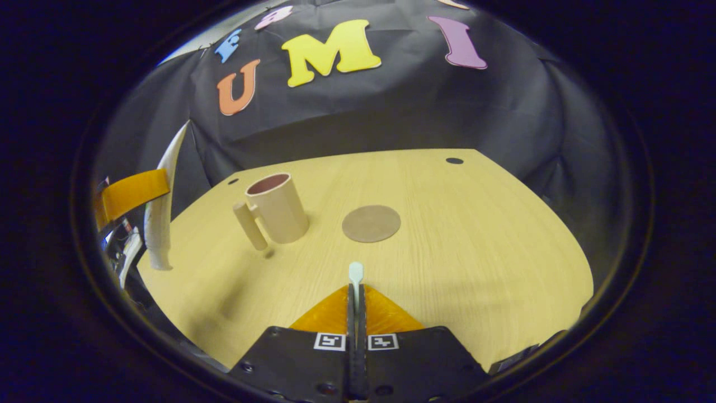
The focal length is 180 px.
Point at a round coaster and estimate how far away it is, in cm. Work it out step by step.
Pixel: (371, 223)
Edges: (342, 223), (400, 223)
Apparent size = 400 - 342 = 58 px
Real size ≈ 9.1 cm
Distance = focal length * real size / apparent size = 180 * 9.1 / 58 = 28.2 cm
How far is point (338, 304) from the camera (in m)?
0.11
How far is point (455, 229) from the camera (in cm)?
23.5
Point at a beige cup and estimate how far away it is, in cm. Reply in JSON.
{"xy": [274, 206], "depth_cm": 22.0}
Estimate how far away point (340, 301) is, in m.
0.11
